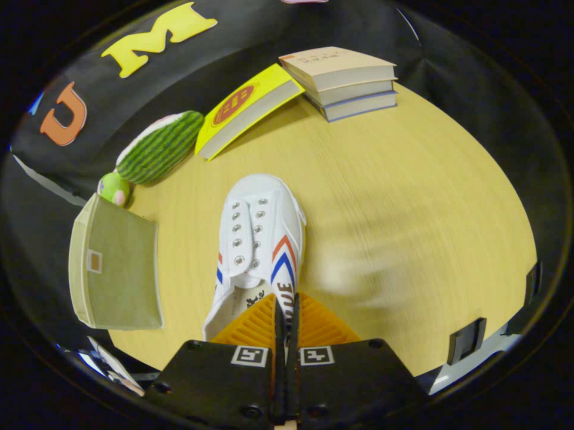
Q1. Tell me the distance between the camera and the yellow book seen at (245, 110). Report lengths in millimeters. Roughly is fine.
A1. 303 mm.

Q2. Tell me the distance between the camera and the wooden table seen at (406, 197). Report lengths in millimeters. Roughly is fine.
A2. 233 mm.

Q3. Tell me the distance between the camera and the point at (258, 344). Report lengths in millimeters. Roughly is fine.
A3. 75 mm.

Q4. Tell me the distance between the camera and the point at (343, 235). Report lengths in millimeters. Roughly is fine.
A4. 241 mm.

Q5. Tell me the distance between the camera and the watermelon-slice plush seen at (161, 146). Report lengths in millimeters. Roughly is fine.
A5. 357 mm.

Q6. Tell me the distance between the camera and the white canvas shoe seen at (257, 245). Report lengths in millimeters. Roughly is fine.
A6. 164 mm.

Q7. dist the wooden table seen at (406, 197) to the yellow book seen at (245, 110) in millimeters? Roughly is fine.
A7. 321 mm.

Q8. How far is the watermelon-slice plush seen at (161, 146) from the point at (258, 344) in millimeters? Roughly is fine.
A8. 479 mm.

